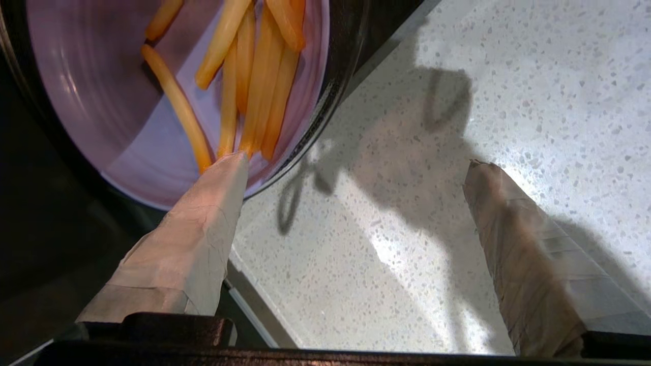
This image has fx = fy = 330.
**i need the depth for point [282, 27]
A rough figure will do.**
About 0.16 metres

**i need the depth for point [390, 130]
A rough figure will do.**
About 0.24 metres

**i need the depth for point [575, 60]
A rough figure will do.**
About 0.19 metres

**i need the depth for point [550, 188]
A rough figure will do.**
About 0.21 metres

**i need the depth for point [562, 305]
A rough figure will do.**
About 0.07 metres

